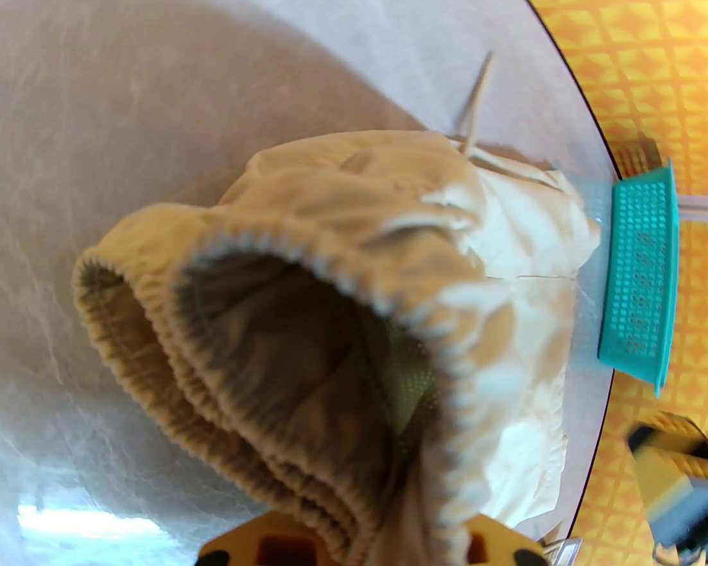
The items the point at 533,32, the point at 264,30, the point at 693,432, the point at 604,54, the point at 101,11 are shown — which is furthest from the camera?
the point at 604,54

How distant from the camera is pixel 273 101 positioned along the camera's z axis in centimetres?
14.8

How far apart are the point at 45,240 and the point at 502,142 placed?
0.28 m

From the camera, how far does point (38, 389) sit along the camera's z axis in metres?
0.10

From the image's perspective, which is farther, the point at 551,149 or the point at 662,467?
the point at 551,149

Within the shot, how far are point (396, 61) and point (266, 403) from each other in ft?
0.62

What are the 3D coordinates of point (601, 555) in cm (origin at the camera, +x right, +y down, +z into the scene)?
(48.9, 54.1, 59.7)

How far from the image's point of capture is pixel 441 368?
0.165ft

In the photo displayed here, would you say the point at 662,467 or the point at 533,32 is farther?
the point at 533,32

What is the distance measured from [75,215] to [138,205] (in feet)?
0.07

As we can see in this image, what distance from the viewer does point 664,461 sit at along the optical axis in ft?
0.60

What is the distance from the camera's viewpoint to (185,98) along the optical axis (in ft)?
0.41

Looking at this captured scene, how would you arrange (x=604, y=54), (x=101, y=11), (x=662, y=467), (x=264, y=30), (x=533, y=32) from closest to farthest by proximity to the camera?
(x=101, y=11) < (x=264, y=30) < (x=662, y=467) < (x=533, y=32) < (x=604, y=54)

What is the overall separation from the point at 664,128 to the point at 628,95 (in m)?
0.10

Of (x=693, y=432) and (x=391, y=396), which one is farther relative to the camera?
(x=693, y=432)

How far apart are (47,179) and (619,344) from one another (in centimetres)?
63.0

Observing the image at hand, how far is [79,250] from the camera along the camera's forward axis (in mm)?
105

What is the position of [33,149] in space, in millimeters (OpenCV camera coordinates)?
(-92, -38, 90)

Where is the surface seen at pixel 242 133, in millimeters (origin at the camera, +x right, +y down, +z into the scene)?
(-39, -52, 141)

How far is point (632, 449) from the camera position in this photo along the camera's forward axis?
0.704 feet

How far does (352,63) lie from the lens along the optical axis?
175 millimetres

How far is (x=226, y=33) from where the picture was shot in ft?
0.43

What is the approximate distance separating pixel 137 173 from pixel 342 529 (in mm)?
112
